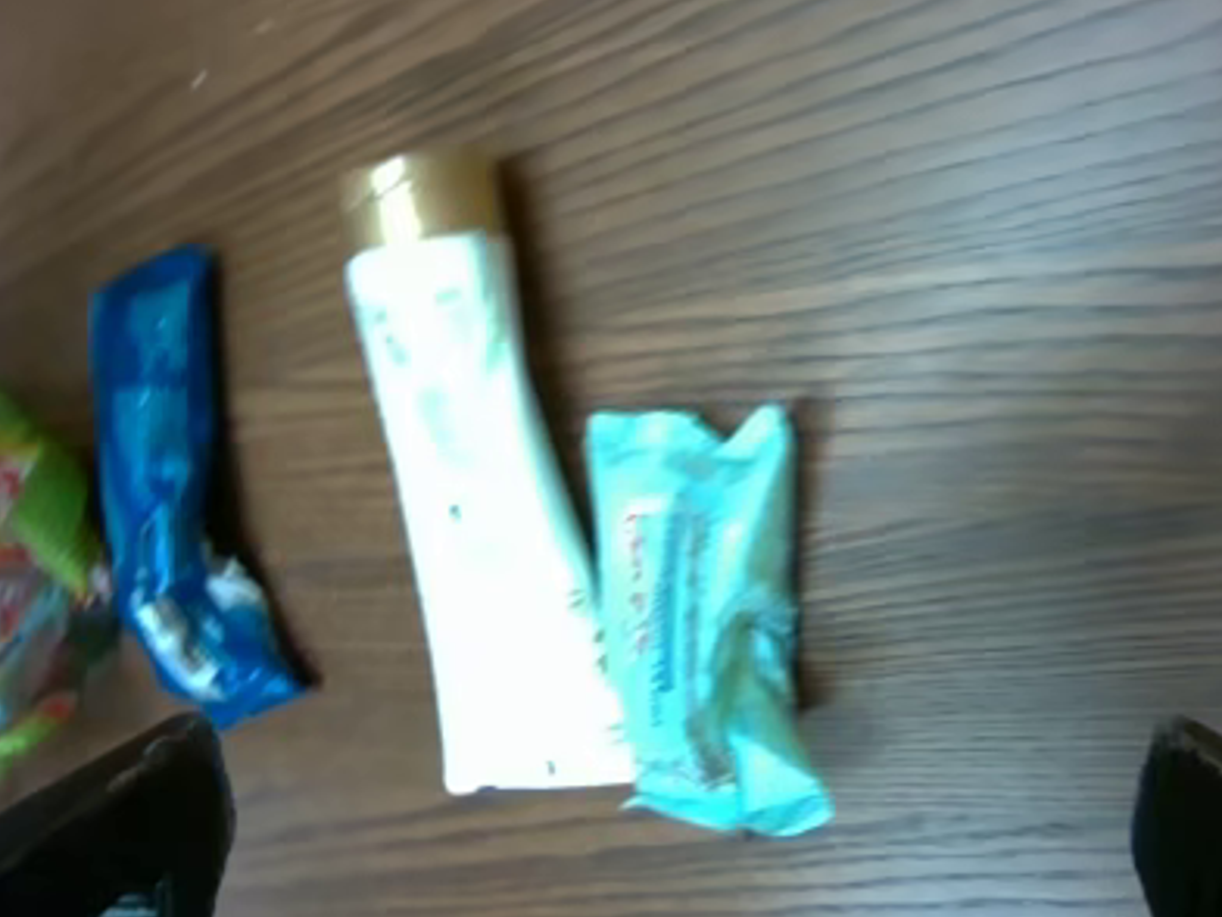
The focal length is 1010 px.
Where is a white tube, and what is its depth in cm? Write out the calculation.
Pixel: (531, 715)
Edge pixels: (415, 157), (541, 787)
Apparent size = sqrt((541 - 415)**2 + (787 - 157)**2) = 642 px
Actual size ~ 21.2 cm
Distance from the camera = focal length * actual size / apparent size = 1010 * 21.2 / 642 = 33.4 cm
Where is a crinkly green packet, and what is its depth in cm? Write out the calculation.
Pixel: (696, 494)
Edge pixels: (686, 417), (728, 826)
Apparent size = sqrt((728 - 686)**2 + (826 - 417)**2) = 411 px
Actual size ~ 11.9 cm
Distance from the camera = focal length * actual size / apparent size = 1010 * 11.9 / 411 = 29.2 cm
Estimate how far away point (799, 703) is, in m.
0.318
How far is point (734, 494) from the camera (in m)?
0.288
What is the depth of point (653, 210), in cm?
31.8
